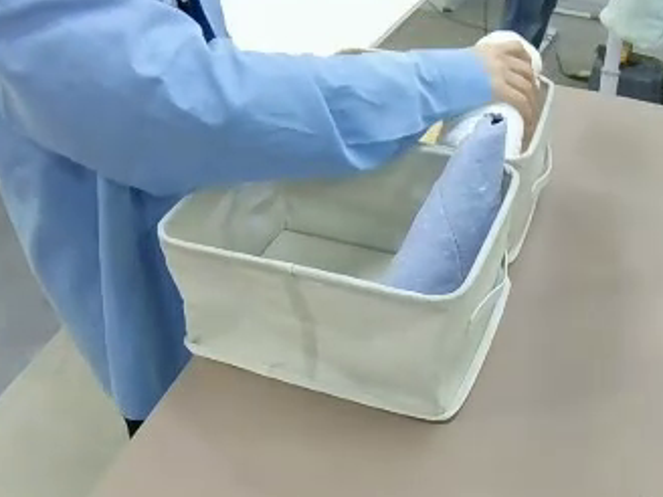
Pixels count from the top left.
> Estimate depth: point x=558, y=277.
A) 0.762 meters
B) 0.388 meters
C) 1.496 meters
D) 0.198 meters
A
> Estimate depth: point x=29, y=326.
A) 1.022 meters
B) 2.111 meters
B
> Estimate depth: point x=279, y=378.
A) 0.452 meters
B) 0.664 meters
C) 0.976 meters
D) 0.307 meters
B
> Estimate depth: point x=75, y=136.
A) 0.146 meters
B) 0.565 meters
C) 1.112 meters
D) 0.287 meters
B
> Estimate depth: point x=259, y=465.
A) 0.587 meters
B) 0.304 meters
A
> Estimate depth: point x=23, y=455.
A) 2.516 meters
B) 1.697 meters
B
